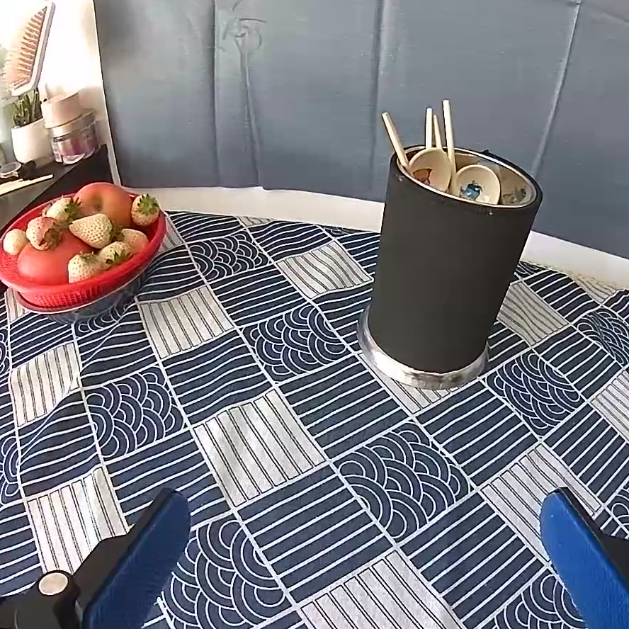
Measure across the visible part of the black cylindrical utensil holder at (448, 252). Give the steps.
Real span ≈ 9.6 cm
Edge pixels: (378, 256), (510, 281)
Apparent span = sqrt((510 - 378)^2 + (281 - 256)^2) = 134 px
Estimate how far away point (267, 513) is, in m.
0.270
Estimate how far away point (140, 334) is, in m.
0.358
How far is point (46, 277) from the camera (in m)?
0.293
